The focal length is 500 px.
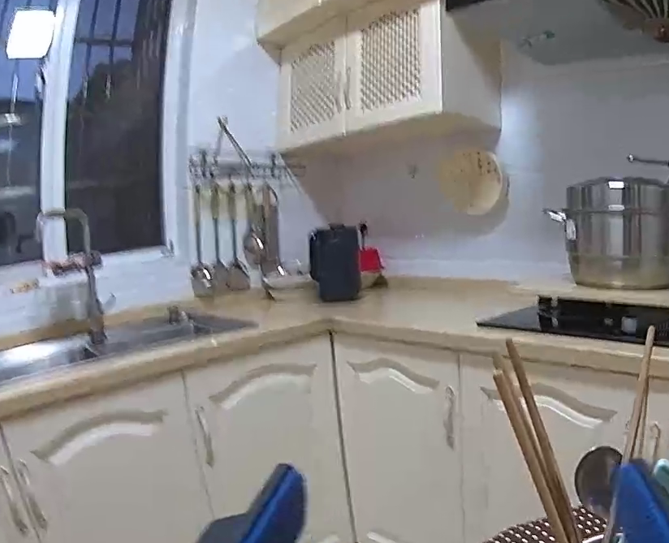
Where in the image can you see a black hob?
(657, 324)

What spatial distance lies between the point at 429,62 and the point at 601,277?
75.3cm

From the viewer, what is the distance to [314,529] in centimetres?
125.4

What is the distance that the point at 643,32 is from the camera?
97.9cm

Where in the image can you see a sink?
(48, 356)

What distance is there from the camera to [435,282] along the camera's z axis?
1691 millimetres

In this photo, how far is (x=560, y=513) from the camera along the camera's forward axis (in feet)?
0.741

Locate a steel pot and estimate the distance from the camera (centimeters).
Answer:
(624, 234), 91.2 centimeters

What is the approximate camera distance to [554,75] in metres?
1.337

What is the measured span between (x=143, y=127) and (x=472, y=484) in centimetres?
147.7

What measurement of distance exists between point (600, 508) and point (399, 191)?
163.1cm

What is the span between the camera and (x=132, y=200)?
1.569 metres

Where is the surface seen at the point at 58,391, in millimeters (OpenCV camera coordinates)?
(-538, 199, 833)

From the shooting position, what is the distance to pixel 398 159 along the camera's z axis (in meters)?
1.813

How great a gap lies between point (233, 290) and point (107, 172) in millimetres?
603

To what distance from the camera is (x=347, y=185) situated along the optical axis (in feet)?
6.601

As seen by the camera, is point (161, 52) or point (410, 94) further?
point (161, 52)

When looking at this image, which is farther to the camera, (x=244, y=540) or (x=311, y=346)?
(x=311, y=346)

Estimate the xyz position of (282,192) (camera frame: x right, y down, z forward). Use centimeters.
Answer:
(-19.9, -29.4, 186.5)

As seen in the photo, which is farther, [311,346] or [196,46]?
[196,46]
